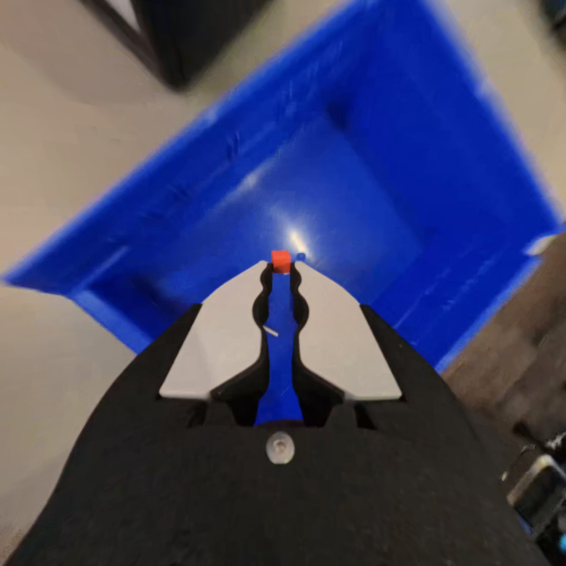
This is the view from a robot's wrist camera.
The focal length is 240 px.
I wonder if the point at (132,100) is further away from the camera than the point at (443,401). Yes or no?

Yes

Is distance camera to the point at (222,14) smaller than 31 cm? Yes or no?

Yes

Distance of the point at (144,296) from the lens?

21.0 cm

